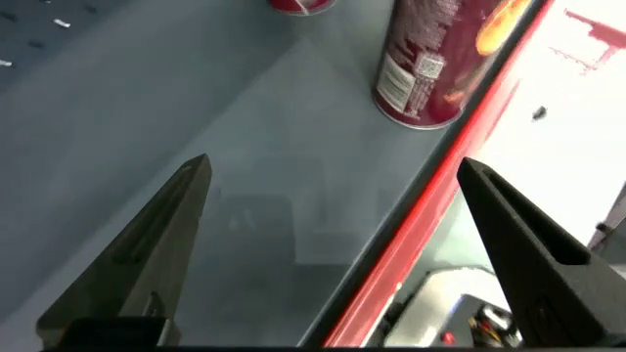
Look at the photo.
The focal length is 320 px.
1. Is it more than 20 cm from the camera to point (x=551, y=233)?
no
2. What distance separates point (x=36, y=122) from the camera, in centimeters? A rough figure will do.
around 22 cm
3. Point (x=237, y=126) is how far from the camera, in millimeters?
around 219 mm
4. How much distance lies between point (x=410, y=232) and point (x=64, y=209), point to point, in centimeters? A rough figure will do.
around 21 cm
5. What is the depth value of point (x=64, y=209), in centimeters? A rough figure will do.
around 20 cm
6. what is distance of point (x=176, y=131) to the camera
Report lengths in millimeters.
around 219 mm
